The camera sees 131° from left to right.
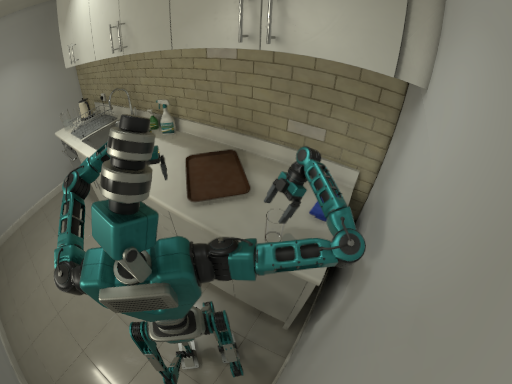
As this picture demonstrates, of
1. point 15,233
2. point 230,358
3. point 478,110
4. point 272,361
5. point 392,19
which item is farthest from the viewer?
point 15,233

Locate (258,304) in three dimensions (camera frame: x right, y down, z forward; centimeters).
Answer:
(1.5, 69.7, 126.6)

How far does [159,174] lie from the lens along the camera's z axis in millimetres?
1159

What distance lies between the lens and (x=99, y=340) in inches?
44.22

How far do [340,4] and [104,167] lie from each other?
2.139ft

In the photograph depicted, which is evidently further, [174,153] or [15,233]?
[15,233]

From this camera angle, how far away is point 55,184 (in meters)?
2.215

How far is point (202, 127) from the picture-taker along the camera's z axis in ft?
4.656

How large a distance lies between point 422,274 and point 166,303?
497mm

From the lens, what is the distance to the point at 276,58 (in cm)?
93.5

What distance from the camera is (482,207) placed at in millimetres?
144

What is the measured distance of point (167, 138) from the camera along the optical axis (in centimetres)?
147.1

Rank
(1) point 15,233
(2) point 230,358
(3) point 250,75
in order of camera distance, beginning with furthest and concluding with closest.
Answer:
(1) point 15,233
(3) point 250,75
(2) point 230,358

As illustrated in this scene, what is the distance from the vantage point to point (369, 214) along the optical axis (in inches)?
34.76

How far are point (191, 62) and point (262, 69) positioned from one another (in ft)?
1.602

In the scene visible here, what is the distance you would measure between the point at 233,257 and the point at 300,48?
0.581 m

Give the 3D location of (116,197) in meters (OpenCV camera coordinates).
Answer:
(-0.238, 0.009, 0.331)

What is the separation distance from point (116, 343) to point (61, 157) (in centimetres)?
249.2

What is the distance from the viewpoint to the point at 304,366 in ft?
2.090

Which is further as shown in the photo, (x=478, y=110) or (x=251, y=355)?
(x=251, y=355)

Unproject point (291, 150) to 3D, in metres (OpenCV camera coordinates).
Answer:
(0.193, -0.225, 1.190)

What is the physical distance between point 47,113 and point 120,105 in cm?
126.8
